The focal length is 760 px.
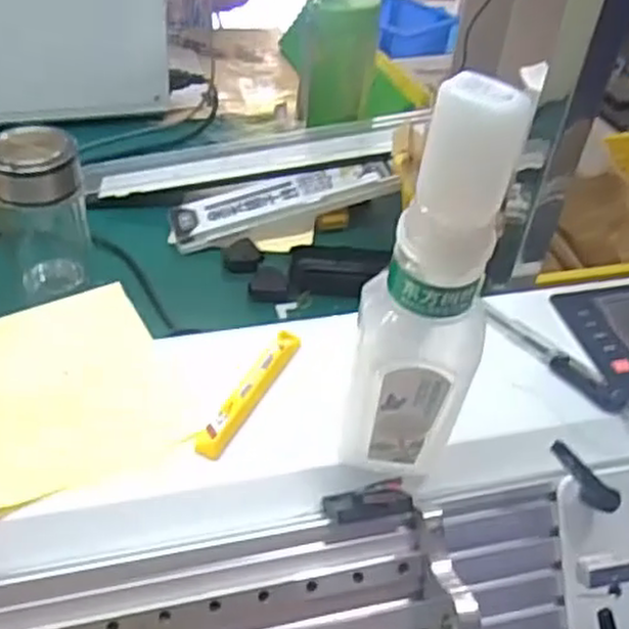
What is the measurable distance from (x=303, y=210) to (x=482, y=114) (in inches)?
19.68

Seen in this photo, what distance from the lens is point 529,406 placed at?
1.520 feet

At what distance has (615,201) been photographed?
2.058 ft

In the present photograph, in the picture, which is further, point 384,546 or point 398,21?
point 398,21

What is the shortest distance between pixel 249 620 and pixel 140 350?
17.5cm

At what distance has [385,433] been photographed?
0.385 m

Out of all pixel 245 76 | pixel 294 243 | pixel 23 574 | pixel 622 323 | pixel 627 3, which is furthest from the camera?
pixel 245 76

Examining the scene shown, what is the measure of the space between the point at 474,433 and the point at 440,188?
0.190 metres

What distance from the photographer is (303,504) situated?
41.2 cm

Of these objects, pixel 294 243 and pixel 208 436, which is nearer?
pixel 208 436

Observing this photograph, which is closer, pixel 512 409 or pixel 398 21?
pixel 512 409

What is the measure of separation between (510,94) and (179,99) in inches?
29.25

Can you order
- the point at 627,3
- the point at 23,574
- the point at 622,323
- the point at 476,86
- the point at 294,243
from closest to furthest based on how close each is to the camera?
the point at 476,86 → the point at 23,574 → the point at 627,3 → the point at 622,323 → the point at 294,243

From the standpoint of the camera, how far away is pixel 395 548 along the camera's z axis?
1.309 ft

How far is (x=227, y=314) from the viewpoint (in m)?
0.706

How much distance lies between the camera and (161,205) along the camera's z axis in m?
0.820

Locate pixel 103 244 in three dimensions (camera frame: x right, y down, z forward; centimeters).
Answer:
(-21.2, -7.0, 76.1)

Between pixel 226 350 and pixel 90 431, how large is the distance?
0.098 m

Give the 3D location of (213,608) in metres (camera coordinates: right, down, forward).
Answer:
(-0.050, 0.146, 0.368)

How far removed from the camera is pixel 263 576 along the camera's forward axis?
0.383m

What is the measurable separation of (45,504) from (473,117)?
0.274 m

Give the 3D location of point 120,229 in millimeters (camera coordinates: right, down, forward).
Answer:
(-201, -87, 783)

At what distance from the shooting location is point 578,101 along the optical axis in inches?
17.94
